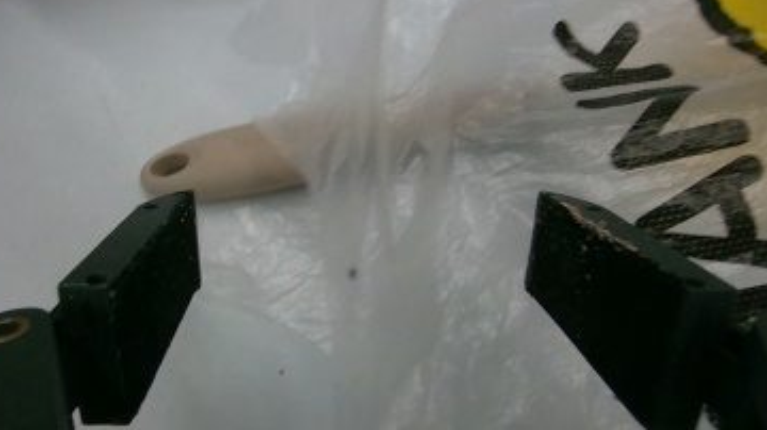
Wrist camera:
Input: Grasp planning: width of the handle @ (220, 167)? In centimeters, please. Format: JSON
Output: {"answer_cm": 2.2}
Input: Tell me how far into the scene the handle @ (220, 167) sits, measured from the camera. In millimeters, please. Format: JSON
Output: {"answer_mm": 144}
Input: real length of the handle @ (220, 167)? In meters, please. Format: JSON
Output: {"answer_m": 0.046}
